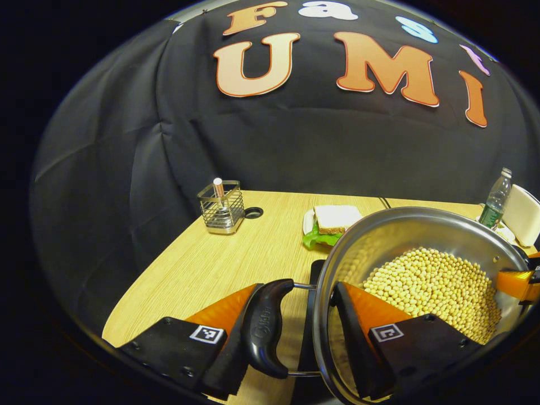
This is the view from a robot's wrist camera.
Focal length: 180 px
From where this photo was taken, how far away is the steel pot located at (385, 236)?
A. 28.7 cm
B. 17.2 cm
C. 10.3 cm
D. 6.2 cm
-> B
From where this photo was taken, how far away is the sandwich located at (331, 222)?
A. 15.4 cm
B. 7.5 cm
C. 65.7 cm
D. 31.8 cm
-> D
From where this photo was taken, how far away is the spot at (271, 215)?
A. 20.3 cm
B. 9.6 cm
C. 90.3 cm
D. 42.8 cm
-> D
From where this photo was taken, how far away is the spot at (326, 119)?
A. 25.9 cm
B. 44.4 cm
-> B
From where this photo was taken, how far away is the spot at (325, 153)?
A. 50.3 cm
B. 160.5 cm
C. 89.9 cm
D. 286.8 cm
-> A
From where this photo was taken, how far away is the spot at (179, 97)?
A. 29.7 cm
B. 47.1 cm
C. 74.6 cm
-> B
